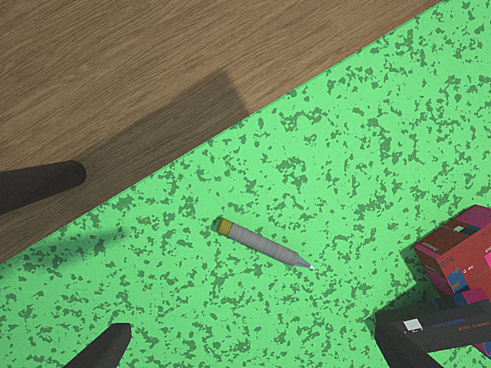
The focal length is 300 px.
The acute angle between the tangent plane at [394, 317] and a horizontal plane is 89°.
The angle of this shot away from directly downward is 11°.
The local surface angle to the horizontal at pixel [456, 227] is 90°.
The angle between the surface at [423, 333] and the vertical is 64°.
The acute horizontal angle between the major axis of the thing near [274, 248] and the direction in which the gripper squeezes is 28°.
